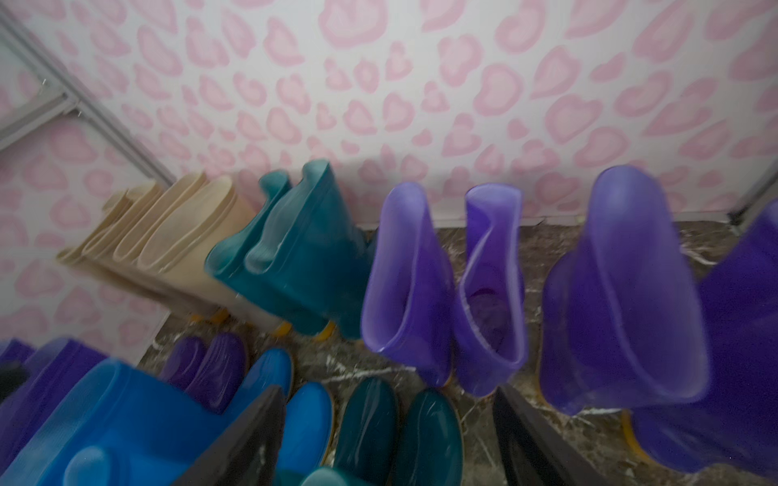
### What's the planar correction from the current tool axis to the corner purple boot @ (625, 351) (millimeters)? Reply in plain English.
To center the corner purple boot @ (625, 351) on the tool axis, the gripper moves 141 millimeters right and 37 millimeters down.

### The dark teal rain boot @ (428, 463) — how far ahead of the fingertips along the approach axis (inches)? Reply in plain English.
Measured along the approach axis, the fingertips are short of the dark teal rain boot @ (428, 463) by 4.8 inches.

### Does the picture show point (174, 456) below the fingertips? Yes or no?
Yes.

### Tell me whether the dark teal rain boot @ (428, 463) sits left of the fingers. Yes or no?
no

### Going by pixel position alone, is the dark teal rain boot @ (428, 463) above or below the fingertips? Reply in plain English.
The dark teal rain boot @ (428, 463) appears below the fingertips in the image.

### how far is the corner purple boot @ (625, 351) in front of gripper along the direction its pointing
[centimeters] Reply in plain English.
Along where the gripper points, the separation between its tips and the corner purple boot @ (625, 351) is 5.6 centimeters.

